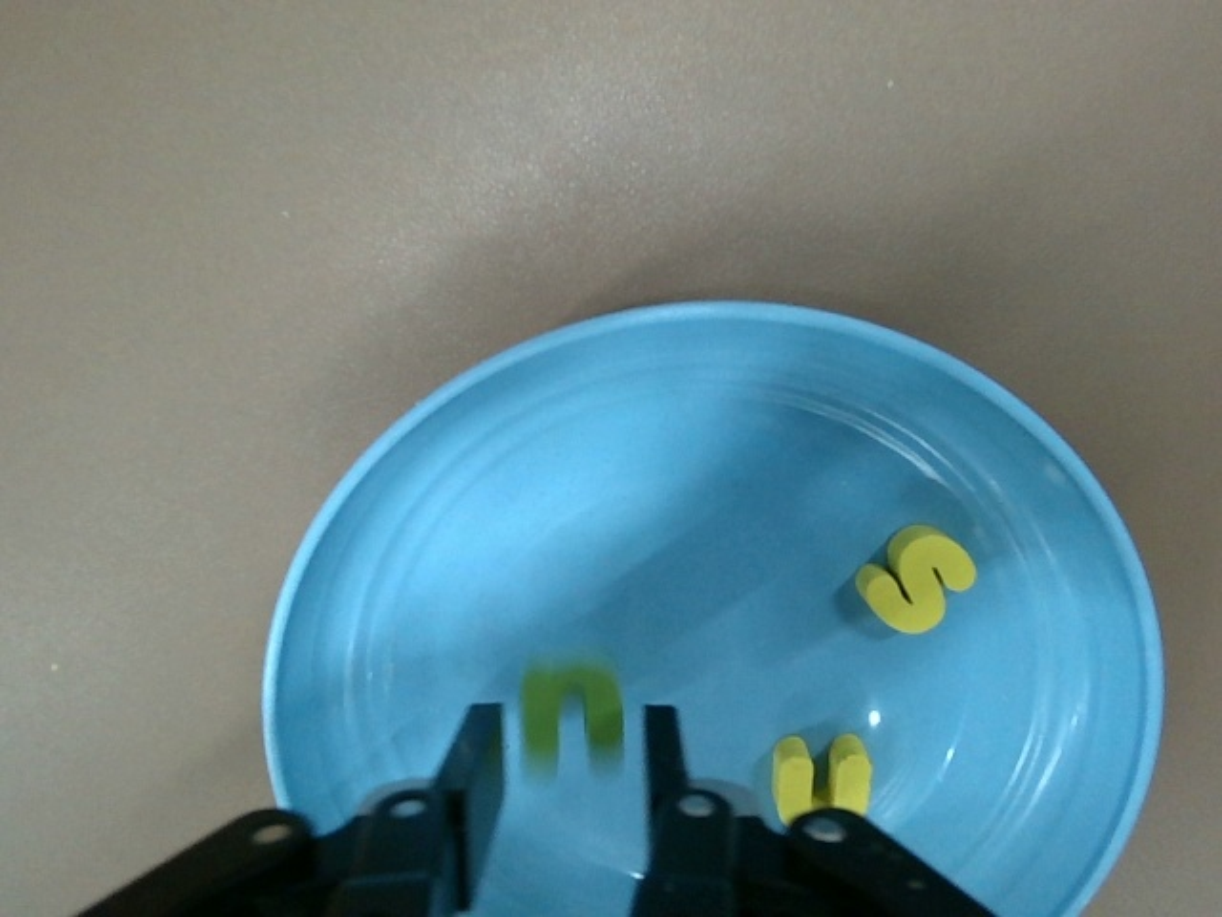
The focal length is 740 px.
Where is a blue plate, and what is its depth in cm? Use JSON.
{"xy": [655, 491], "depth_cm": 16.8}
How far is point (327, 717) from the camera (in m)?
0.17
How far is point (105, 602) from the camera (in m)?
0.18
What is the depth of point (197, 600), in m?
0.18
